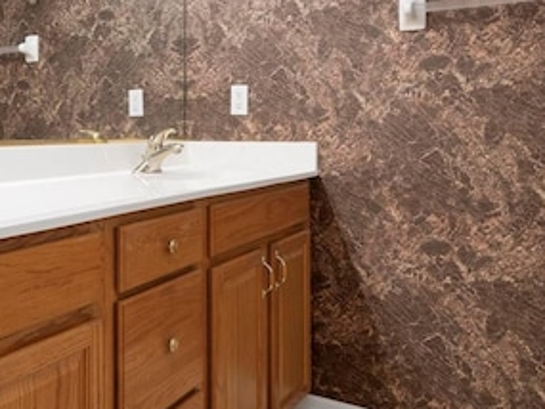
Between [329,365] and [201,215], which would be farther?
[329,365]

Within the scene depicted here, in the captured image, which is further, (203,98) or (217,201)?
(203,98)

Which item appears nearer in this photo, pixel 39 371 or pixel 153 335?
pixel 39 371

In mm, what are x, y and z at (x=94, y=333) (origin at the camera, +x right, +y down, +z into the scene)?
(-335, 239, 1108)

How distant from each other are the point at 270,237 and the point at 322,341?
584 mm

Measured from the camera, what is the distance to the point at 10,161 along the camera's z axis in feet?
5.15

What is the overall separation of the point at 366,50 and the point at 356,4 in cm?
16

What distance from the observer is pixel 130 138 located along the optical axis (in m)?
2.12

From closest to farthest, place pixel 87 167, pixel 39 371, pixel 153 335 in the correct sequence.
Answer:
1. pixel 39 371
2. pixel 153 335
3. pixel 87 167

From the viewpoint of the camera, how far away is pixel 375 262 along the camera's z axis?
2141mm

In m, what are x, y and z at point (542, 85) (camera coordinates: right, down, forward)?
(0.76, -0.36, 1.86)

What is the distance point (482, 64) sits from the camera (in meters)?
1.91

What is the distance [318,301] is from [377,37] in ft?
3.09

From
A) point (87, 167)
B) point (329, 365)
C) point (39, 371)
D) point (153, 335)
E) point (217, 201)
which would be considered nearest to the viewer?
point (39, 371)

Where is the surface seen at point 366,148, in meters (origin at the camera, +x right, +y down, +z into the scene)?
(0.30, -0.20, 2.09)

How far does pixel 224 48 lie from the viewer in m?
2.23

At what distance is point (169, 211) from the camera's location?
4.41 feet

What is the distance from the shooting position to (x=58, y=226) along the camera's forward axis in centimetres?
98

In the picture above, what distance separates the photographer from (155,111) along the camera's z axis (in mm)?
2194

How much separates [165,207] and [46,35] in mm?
772

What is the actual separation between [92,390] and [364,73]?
138cm

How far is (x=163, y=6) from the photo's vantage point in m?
2.18

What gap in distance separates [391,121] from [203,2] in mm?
850
